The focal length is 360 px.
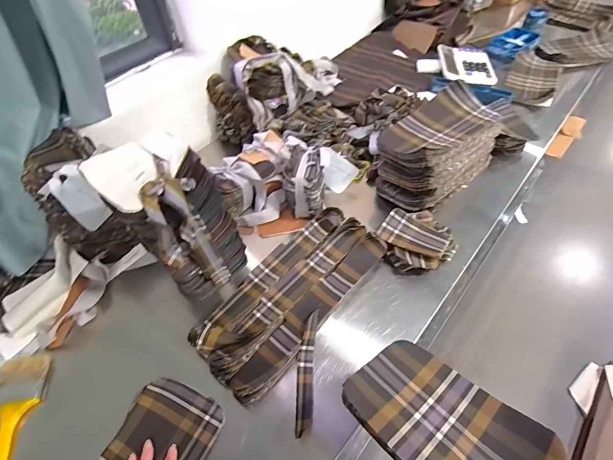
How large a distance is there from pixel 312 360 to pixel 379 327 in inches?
5.11

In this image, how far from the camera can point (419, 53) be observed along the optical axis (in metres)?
1.23

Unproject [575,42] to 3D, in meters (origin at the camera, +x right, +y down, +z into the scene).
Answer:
(0.881, -0.612, 1.165)

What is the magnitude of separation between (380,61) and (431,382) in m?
1.07

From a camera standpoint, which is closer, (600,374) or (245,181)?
(245,181)

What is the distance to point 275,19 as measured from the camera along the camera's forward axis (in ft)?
3.65

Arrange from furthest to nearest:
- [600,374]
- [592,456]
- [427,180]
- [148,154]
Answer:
1. [600,374]
2. [592,456]
3. [427,180]
4. [148,154]

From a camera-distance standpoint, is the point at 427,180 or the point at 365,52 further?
the point at 365,52

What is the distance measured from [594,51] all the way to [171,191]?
4.461 ft

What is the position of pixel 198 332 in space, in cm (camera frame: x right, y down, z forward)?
(-17.4, 16.6, 57.5)

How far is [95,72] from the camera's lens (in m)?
0.75

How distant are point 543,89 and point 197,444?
3.880ft

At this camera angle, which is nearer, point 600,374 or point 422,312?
point 422,312

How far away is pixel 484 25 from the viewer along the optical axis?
59.68 inches

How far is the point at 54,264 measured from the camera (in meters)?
0.73

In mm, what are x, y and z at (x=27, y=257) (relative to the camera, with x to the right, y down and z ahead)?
(-545, 54, 696)

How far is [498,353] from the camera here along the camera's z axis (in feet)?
4.16

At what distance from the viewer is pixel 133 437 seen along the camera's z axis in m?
0.52

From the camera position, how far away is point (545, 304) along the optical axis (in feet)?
4.91

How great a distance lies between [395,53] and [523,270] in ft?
3.62

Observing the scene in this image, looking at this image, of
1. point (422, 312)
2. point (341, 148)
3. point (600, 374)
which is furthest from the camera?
point (600, 374)

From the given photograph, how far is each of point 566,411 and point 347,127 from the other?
119.4 cm

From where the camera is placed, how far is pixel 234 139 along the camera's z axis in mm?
1009
